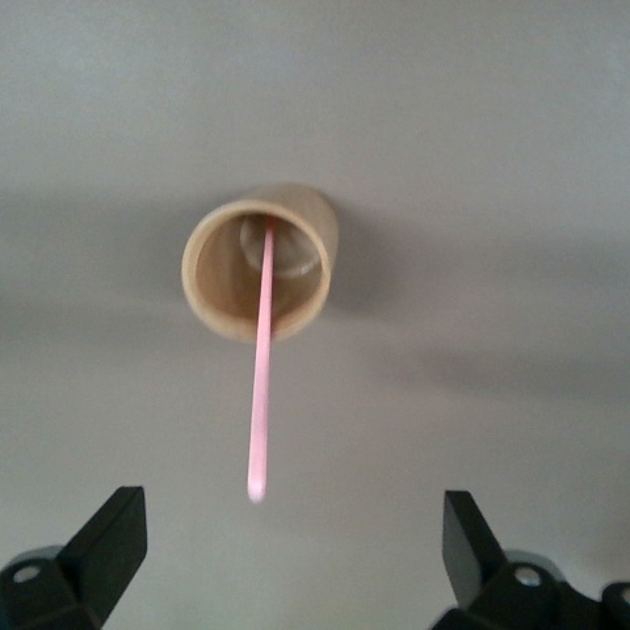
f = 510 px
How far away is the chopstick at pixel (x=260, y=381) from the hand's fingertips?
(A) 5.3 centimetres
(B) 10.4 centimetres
B
